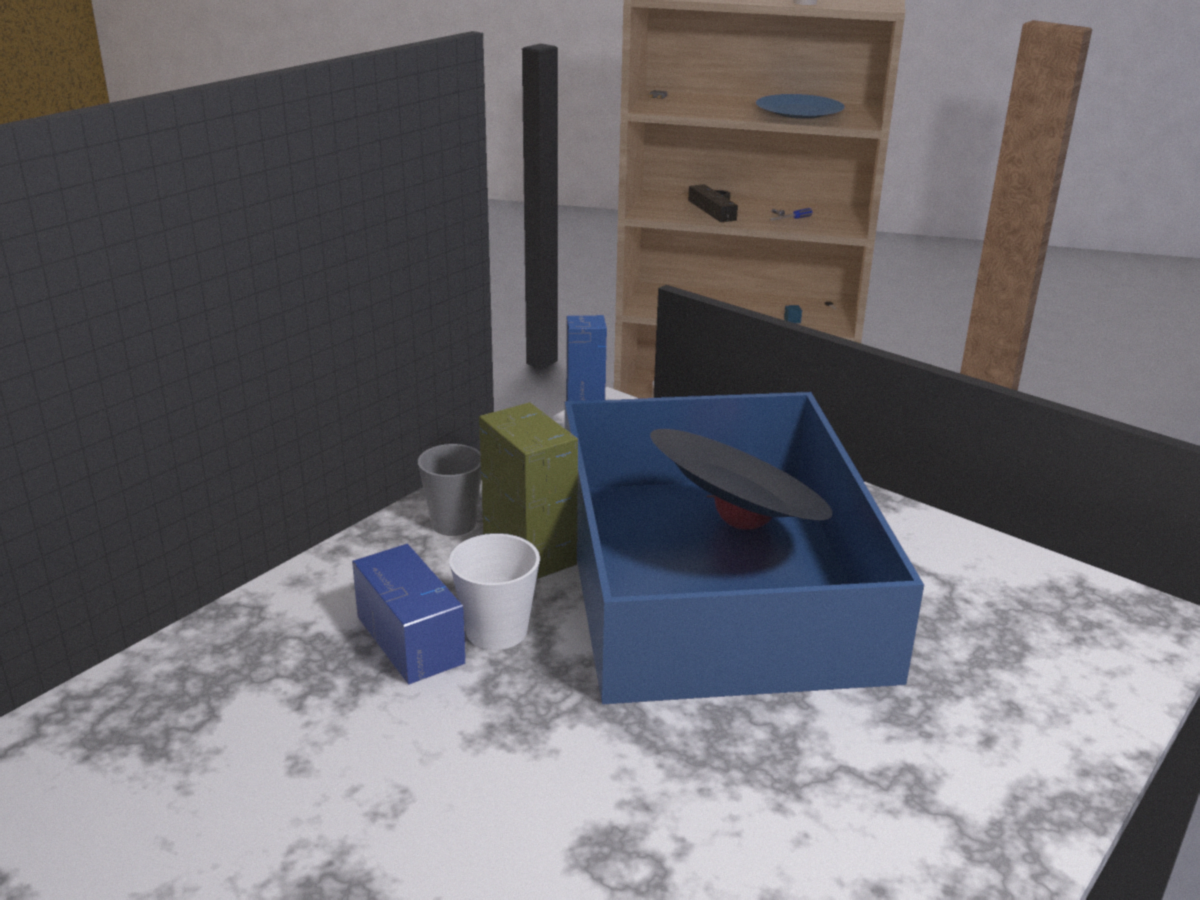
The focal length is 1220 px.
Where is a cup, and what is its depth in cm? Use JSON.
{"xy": [451, 491], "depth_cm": 136.8}
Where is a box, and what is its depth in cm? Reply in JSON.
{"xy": [409, 613], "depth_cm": 115.9}
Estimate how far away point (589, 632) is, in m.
1.25
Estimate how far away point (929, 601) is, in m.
1.31
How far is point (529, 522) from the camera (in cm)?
129.2
